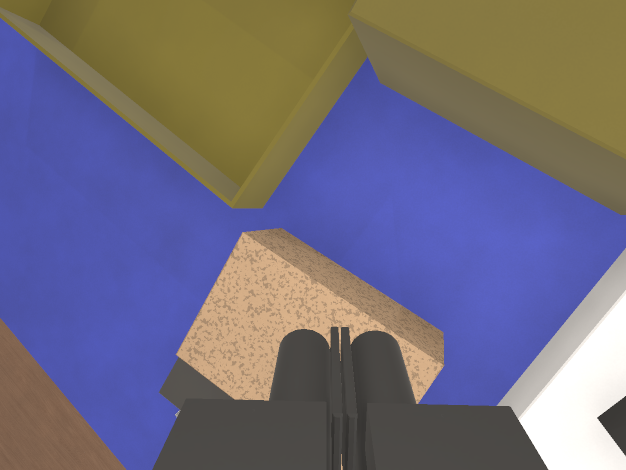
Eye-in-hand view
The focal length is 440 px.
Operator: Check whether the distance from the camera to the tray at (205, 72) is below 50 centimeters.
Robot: yes
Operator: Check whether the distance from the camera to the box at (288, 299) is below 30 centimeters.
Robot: yes
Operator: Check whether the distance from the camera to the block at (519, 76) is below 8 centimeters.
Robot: no
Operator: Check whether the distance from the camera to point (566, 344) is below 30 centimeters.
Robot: yes
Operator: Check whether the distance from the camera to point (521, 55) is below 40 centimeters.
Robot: yes
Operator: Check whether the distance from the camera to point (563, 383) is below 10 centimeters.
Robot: no
